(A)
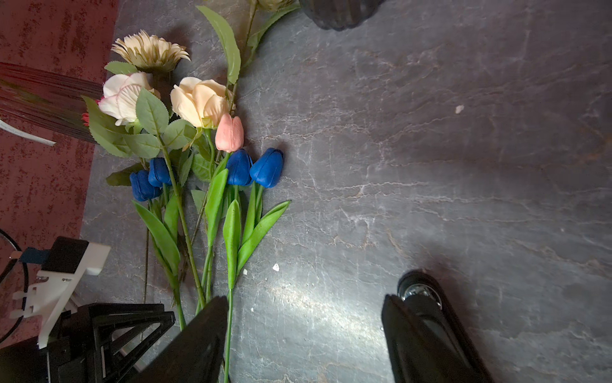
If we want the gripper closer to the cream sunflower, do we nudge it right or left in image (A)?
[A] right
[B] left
B
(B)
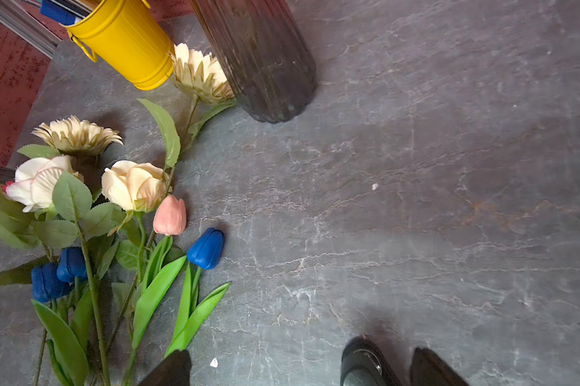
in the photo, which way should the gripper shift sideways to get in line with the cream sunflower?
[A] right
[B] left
B
